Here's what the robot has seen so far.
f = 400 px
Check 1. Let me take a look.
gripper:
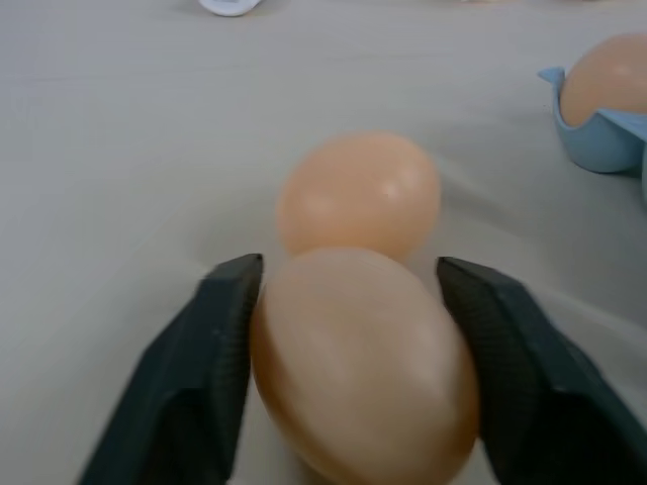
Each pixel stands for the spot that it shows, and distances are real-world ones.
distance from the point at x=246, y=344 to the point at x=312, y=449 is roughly 2.2 cm
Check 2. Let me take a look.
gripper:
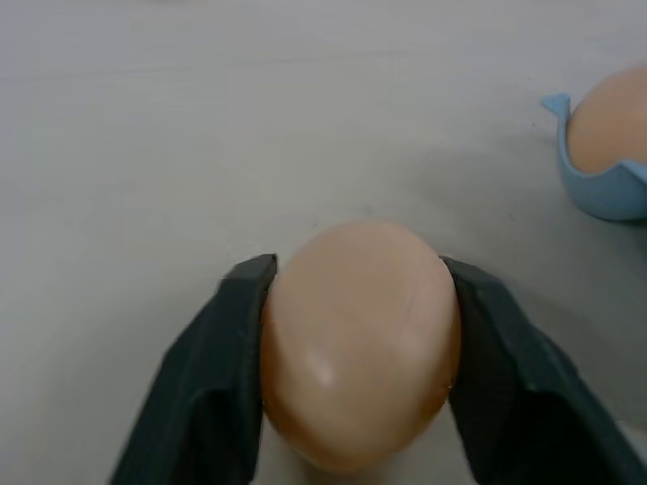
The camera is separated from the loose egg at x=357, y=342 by 6.7 cm.
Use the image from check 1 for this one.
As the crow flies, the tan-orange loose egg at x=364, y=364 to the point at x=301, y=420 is 1.5 cm.
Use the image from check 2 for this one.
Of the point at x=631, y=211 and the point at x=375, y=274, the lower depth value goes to the point at x=375, y=274.
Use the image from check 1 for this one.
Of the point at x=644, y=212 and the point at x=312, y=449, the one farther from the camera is the point at x=644, y=212.
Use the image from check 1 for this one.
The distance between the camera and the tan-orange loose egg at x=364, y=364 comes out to 6.7 cm.
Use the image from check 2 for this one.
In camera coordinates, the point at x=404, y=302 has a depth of 7.1 cm.
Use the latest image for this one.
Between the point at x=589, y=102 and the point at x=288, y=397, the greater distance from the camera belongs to the point at x=589, y=102.
